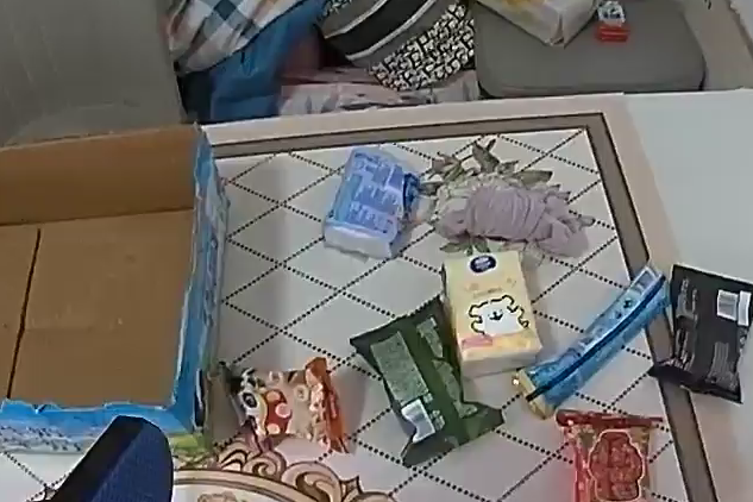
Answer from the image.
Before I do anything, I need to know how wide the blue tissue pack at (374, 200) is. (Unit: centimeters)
7.2 cm
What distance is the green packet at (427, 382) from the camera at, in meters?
0.531 m
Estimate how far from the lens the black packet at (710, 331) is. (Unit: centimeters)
58.8 cm
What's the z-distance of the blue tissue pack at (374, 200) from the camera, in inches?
24.6 in
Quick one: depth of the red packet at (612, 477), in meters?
0.505 m
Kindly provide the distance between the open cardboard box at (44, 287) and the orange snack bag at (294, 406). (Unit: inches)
10.9 in
